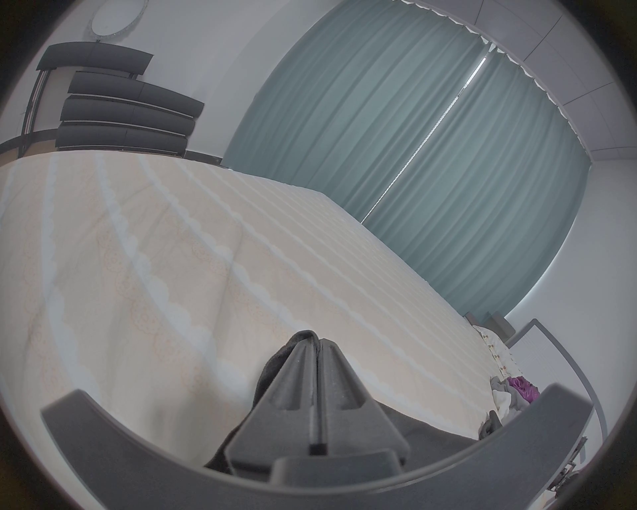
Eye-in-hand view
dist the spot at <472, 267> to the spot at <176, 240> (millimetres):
1772
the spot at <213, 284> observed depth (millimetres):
133
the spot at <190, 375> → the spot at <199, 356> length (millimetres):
14
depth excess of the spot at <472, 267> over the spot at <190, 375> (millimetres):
1077
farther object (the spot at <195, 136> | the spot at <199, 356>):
spot at <195, 136>
